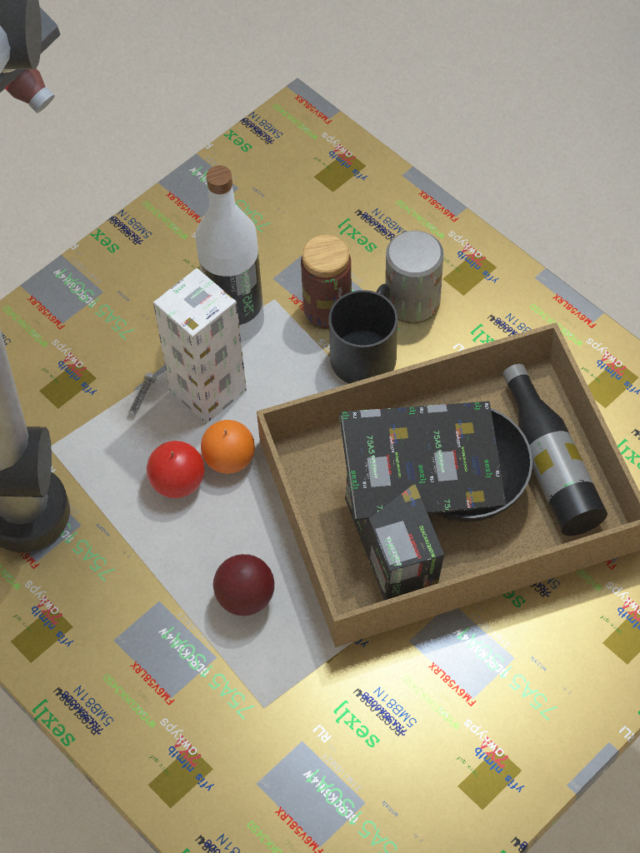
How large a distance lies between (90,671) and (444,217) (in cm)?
80.1

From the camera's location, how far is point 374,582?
205.2cm

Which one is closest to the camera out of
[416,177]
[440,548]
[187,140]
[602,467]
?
[440,548]

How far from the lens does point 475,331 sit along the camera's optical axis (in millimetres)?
2239

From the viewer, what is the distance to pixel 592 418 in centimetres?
210.3

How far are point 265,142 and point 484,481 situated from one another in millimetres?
662

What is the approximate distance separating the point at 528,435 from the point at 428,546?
8.77 inches

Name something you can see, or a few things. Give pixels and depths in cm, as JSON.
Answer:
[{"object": "bottle", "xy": [231, 251], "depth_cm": 207.3}, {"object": "can", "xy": [414, 274], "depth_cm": 215.6}]

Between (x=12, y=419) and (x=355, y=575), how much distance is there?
0.460m

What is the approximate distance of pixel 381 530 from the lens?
1979 mm

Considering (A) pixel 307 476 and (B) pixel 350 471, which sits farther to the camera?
(A) pixel 307 476

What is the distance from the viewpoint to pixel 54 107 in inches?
138.81

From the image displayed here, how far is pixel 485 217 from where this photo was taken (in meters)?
3.354

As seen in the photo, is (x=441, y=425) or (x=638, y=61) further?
(x=638, y=61)

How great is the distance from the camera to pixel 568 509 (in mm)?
2036

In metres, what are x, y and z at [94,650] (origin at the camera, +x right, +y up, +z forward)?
(-0.269, -0.267, 2.020)

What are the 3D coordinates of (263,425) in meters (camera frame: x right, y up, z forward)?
(-0.069, 0.002, 2.085)

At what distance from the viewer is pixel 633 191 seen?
337.9cm
